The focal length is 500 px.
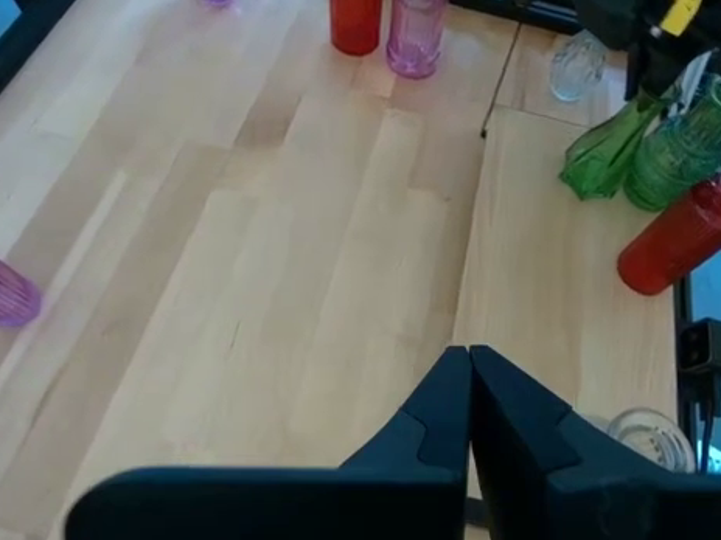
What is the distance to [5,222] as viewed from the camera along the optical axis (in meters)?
0.496

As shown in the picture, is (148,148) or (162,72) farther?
(162,72)

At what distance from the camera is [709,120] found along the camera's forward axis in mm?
380

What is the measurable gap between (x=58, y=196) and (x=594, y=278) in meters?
0.510

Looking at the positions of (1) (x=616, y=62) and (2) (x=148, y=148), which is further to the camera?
(1) (x=616, y=62)

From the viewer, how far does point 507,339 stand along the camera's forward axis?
1.355 feet

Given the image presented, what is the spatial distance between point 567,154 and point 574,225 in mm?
75

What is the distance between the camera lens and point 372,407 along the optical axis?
0.431 metres

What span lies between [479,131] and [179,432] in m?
0.431

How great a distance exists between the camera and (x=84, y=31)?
605 millimetres

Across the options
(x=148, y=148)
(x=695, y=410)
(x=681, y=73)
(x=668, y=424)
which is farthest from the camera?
(x=148, y=148)

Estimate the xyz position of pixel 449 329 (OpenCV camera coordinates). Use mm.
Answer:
(84, 56, 463)

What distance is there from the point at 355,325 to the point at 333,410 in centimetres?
7.9

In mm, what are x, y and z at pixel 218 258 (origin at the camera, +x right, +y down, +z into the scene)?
(-131, -11, 487)

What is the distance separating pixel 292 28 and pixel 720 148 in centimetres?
48.7

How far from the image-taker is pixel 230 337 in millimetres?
454

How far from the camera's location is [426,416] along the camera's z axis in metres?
0.071

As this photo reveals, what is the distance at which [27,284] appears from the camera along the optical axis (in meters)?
0.452

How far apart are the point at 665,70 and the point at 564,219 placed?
6.14 inches

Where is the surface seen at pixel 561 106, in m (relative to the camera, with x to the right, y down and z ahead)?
(0.246, -0.200, 0.592)

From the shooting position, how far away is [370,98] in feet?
1.910

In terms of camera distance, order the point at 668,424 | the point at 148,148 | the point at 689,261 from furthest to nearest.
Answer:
1. the point at 148,148
2. the point at 689,261
3. the point at 668,424

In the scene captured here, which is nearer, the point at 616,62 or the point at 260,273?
the point at 260,273
